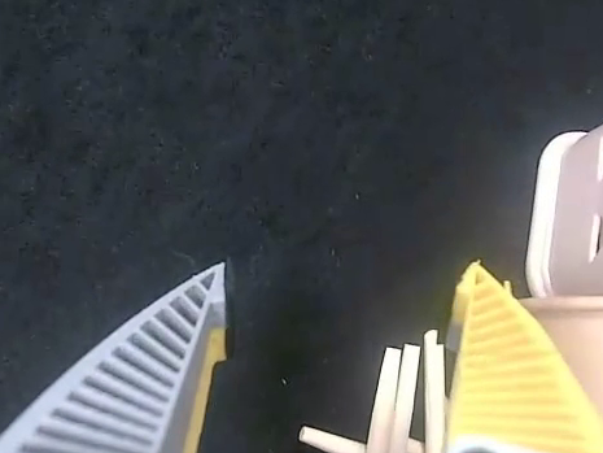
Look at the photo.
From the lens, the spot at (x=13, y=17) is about 17.3 cm away.
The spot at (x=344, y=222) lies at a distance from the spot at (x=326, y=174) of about 1.6 cm.
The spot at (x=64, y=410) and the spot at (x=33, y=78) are 11.7 cm apart.
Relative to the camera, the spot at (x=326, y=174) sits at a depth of 18.7 cm.
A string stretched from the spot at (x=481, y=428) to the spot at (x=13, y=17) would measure 16.8 cm.
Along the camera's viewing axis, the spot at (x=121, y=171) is 17.1 cm out.
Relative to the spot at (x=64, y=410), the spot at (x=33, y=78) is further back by 8.3 cm.
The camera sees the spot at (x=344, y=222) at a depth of 18.5 cm.
